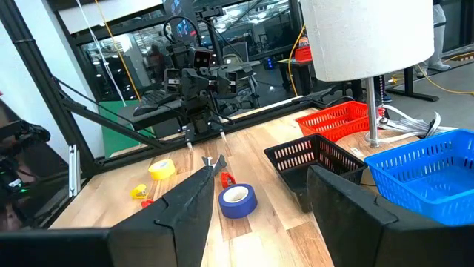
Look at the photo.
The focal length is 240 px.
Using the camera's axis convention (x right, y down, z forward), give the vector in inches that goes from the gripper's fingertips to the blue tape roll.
(-0.6, 3.4, 11.0)

